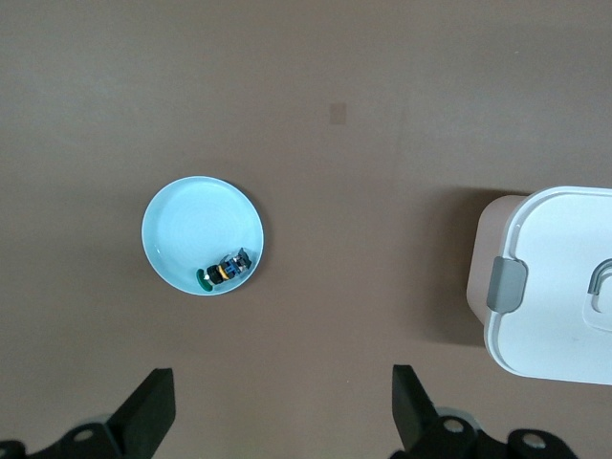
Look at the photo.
- Am I right that the blue plate is wider than 30 cm? True or false?
- false
- I'd like the distance from the camera to the blue plate.
- 57.3 cm
